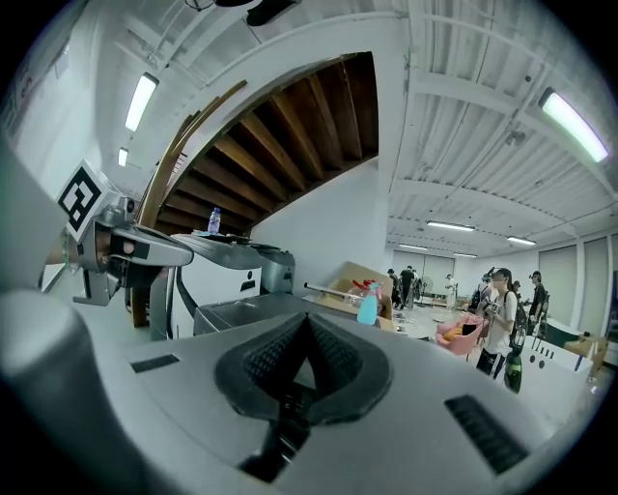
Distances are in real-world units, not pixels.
Checking: how far is pixel 238,160 from pixel 306,181? Reply in plain English.
=> Somewhere around 95 cm.
Which is closest to the camera between pixel 351,261 and pixel 238,160? Reply in plain English.
=> Pixel 238,160 is nearer.
Taking 80 cm as the threshold, is pixel 315,224 beyond it from the camera? Yes or no?
=> Yes
Depth of pixel 399,182 from the viewer? Reply in plain English.
=> Approximately 220 cm.
Pixel 405,322 or pixel 395,202, which one's closer? Reply in plain English.
=> Looks like pixel 405,322.
Give me the range from the camera to pixel 306,181. Reply in plain English.
=> 185 cm.
I want to know how far pixel 405,322 is from pixel 399,182. Reply in plain English.
=> Just about 218 cm.
